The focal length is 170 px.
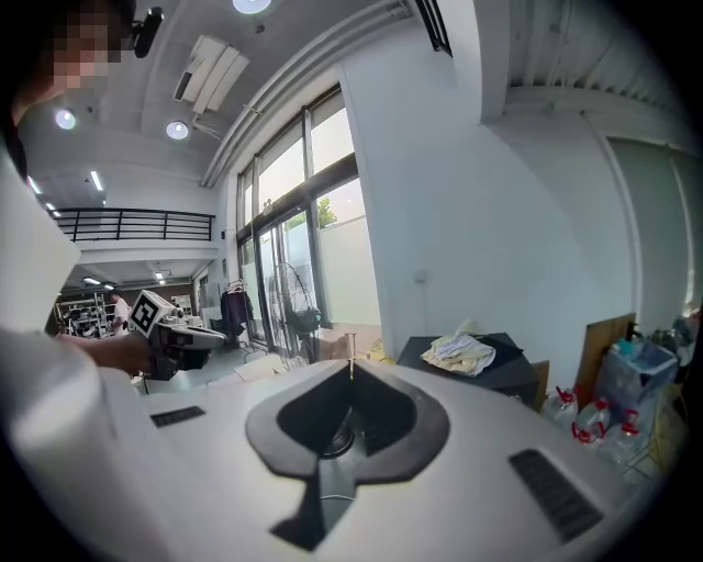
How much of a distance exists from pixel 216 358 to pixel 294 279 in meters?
2.492

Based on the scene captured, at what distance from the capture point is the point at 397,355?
1.353 meters

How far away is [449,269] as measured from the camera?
1.102m

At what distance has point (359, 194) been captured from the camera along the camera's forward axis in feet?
5.962

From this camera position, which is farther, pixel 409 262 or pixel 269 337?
pixel 269 337

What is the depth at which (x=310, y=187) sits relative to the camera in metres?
2.074

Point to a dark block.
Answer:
[502,369]

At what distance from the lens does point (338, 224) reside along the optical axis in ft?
6.592

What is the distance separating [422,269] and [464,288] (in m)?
0.336

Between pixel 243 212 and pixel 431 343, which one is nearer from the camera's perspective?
pixel 431 343

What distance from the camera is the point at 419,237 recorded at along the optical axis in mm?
1206

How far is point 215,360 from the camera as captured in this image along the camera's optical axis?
2521 mm

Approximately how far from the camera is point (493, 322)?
941 mm

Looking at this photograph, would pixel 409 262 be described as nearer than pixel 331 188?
Yes

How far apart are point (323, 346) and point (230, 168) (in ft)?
16.001

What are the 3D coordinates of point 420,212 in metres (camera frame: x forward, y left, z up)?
(1.181, -0.533, 0.515)

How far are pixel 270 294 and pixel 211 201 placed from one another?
376.5 centimetres

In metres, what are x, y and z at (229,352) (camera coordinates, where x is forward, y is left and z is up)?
(2.951, 2.660, -1.618)
